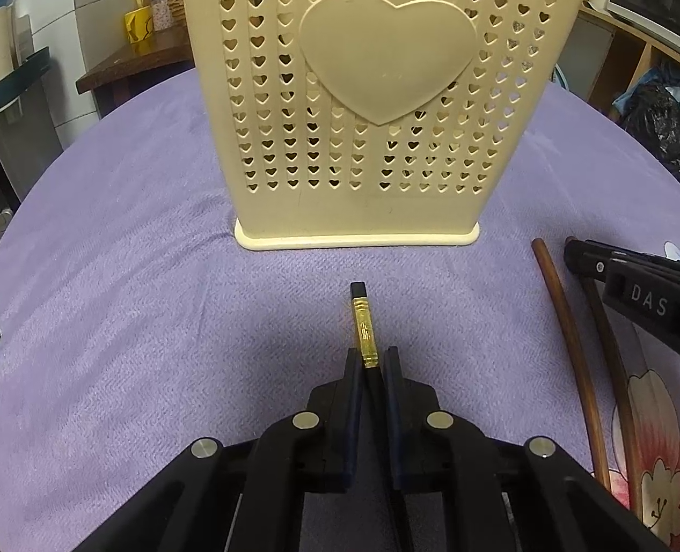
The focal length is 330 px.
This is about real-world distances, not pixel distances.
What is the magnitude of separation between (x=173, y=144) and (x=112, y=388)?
188mm

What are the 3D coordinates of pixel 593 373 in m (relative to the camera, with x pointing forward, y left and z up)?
(0.122, -0.124, -0.050)

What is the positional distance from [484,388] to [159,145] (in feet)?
0.903

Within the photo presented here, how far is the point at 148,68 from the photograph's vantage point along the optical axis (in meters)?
0.505

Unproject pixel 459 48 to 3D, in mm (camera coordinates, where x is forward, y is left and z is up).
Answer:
(82, -36, 74)

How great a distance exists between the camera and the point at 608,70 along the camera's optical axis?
60.6 cm

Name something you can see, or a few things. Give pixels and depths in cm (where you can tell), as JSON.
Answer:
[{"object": "gold band", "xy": [362, 326]}, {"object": "cream utensil holder", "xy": [366, 91], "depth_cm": 9.7}, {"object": "black bag", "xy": [678, 133]}, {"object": "microwave", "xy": [662, 2]}]

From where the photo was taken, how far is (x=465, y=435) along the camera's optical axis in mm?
68

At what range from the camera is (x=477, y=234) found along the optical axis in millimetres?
168

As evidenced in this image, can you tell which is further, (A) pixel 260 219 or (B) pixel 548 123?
(B) pixel 548 123

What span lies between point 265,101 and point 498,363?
5.50 inches

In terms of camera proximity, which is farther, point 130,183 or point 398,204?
point 130,183

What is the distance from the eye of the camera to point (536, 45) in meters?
0.077

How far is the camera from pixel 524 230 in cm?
17.7

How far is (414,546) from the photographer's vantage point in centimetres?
8.5

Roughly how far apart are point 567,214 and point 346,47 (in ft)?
0.632

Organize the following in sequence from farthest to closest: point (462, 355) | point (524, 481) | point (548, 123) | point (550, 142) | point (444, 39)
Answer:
point (548, 123)
point (550, 142)
point (462, 355)
point (444, 39)
point (524, 481)

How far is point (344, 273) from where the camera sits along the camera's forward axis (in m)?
0.154
